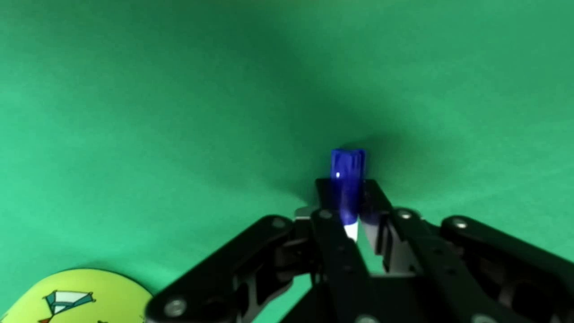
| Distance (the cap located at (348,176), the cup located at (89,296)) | 14 cm |
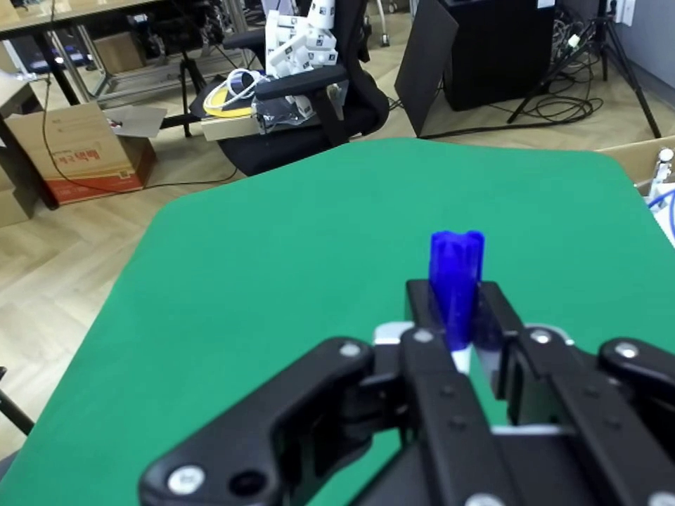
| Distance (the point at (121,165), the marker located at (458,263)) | 258 cm |
